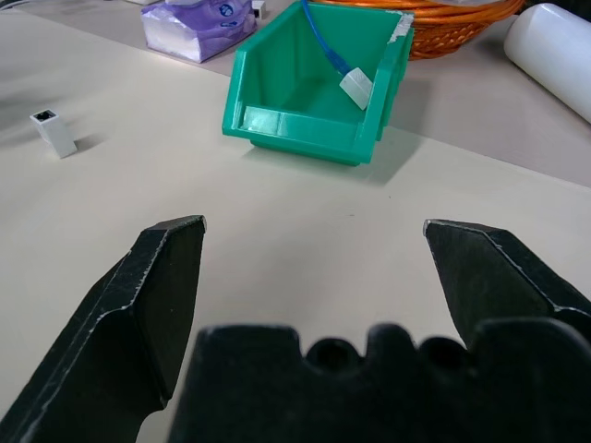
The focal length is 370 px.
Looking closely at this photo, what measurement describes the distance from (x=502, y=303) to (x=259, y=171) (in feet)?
0.710

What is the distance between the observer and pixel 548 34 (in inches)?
12.67

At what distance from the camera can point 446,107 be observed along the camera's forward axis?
0.324 meters

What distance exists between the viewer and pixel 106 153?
0.973 ft

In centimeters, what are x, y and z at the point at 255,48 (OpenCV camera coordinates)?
(-2.7, -13.3, 28.1)

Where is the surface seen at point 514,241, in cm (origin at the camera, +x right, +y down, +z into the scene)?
(4.5, 0.4, 7.2)

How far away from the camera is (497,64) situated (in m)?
0.386

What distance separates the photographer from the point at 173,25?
0.410 m

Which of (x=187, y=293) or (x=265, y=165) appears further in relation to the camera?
(x=265, y=165)

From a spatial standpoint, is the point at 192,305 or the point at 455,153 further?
the point at 455,153

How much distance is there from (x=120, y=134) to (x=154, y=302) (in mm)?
295

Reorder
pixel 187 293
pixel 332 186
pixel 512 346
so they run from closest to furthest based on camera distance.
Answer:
pixel 512 346
pixel 187 293
pixel 332 186

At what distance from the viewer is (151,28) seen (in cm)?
43.3

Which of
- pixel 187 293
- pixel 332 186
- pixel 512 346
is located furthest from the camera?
pixel 332 186

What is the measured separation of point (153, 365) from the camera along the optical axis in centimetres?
6.4

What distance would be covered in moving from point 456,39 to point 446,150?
175 millimetres

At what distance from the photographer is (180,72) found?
1.334 ft

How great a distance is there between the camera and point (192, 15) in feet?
1.332

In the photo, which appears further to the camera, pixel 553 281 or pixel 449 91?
pixel 449 91

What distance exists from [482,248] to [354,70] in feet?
0.922

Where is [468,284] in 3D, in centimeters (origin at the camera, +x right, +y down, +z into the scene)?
(4.0, 1.4, 8.1)

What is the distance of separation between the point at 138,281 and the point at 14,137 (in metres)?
0.346

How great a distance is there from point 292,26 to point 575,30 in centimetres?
23.9
